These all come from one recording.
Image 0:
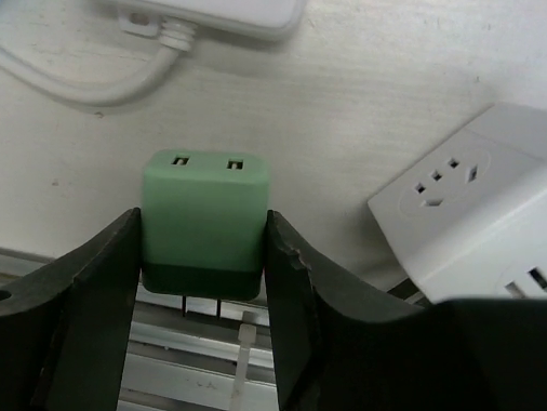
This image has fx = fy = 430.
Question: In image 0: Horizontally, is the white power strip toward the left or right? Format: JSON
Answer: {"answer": "right"}

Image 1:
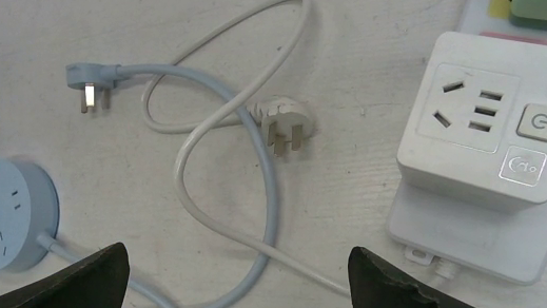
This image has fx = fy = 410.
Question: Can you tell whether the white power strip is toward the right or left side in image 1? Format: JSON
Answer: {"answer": "right"}

